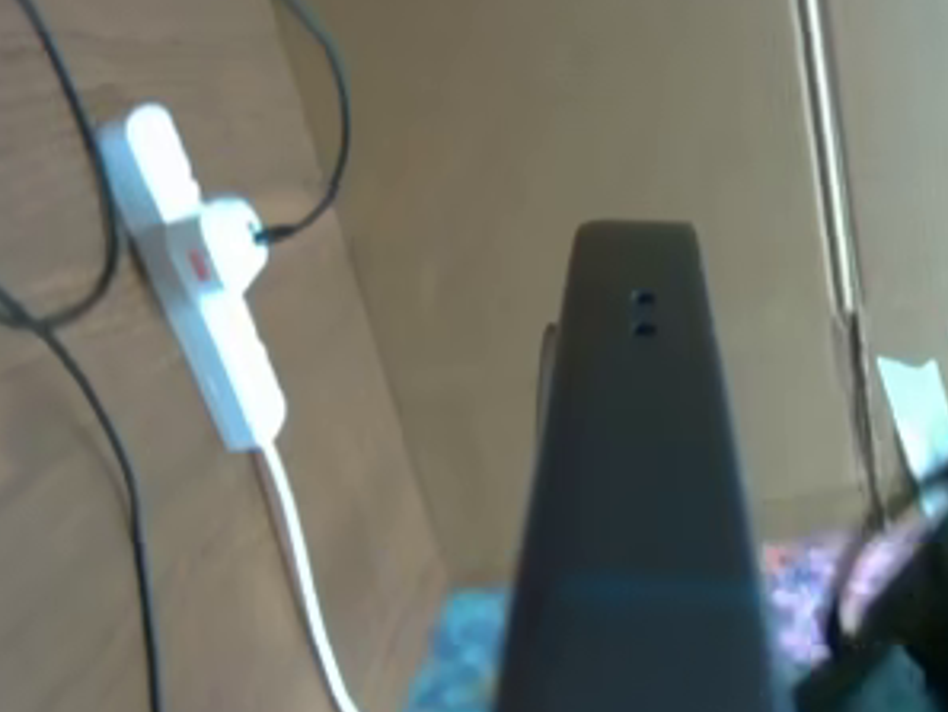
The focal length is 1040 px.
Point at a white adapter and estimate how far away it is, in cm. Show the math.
Pixel: (196, 244)
Edge pixels: (137, 107), (283, 420)
Apparent size = √((283 − 137)² + (420 − 107)²) = 345 px
Physical size ≈ 20.7 cm
Distance = focal length × physical size ÷ apparent size = 1040 × 20.7 ÷ 345 = 62.4 cm
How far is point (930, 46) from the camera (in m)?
0.859
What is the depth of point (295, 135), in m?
0.878
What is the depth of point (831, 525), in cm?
101.6
